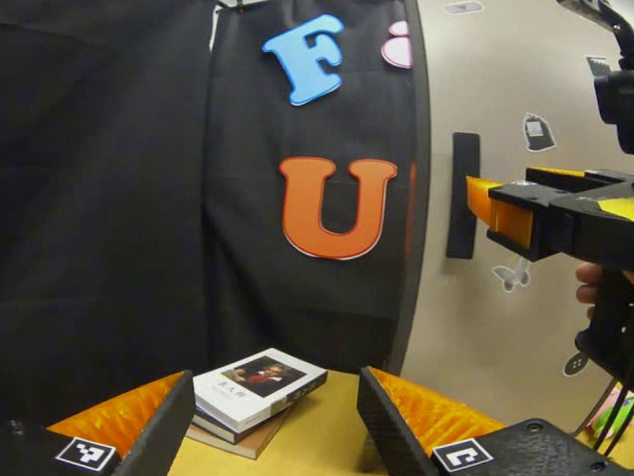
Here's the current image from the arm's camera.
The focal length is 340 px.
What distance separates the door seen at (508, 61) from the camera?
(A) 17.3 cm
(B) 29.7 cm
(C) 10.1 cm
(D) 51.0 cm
(B)
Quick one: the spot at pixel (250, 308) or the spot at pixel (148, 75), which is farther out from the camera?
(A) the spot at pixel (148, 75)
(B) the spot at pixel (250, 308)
(B)
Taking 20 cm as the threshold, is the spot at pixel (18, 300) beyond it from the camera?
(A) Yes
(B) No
(A)
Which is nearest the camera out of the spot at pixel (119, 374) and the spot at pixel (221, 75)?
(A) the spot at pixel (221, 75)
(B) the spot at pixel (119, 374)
(B)
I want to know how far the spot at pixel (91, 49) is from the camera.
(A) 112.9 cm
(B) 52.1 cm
(B)
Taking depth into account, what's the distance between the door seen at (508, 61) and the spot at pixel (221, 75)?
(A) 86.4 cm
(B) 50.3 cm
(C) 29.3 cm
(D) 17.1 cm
(A)
